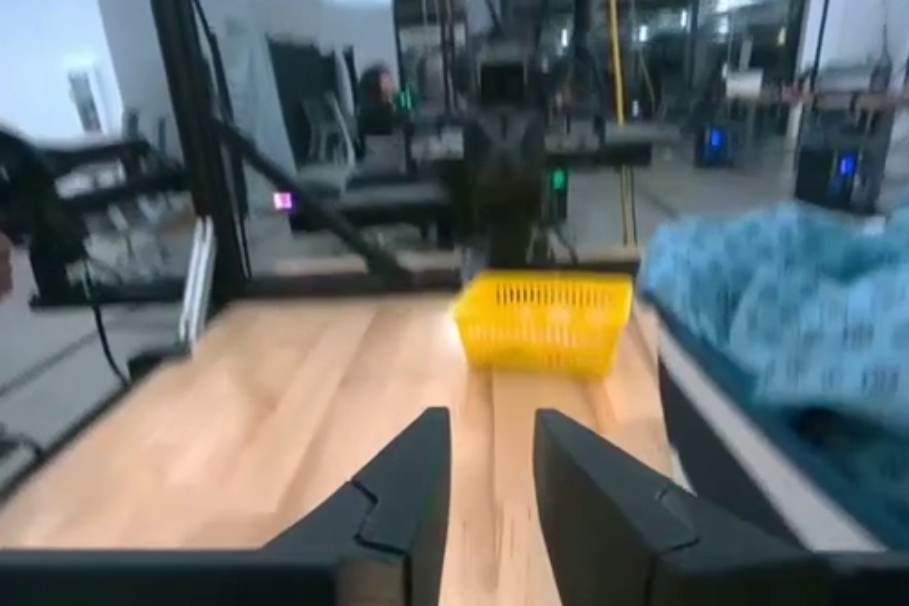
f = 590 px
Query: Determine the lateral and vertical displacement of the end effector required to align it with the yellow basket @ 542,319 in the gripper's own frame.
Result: right: 0.070 m; down: 0.110 m
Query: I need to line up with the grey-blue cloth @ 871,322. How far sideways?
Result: right: 0.113 m
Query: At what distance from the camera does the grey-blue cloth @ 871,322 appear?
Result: approximately 0.169 m
